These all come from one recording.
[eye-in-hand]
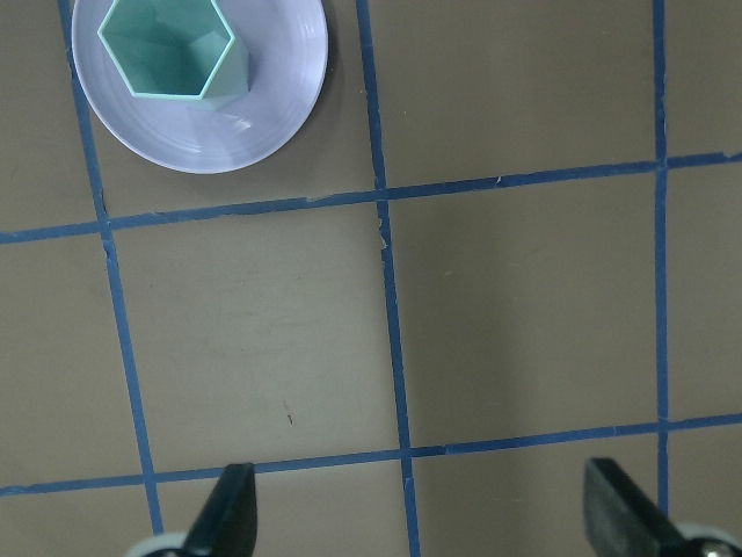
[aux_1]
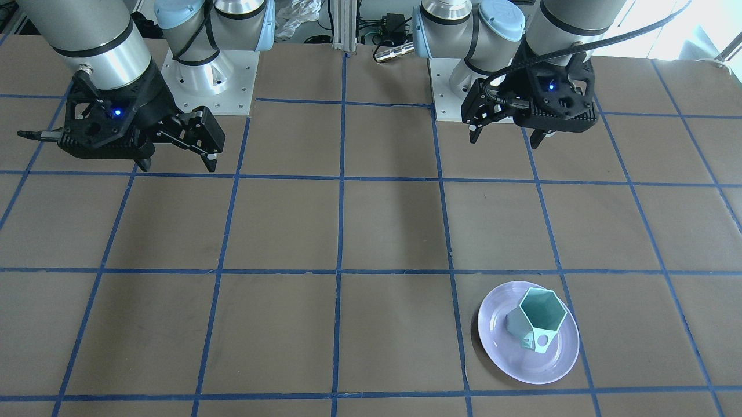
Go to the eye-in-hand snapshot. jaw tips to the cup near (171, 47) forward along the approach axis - 29.1 cm
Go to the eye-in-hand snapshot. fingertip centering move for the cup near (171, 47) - Left 17.5 cm, up 21.1 cm
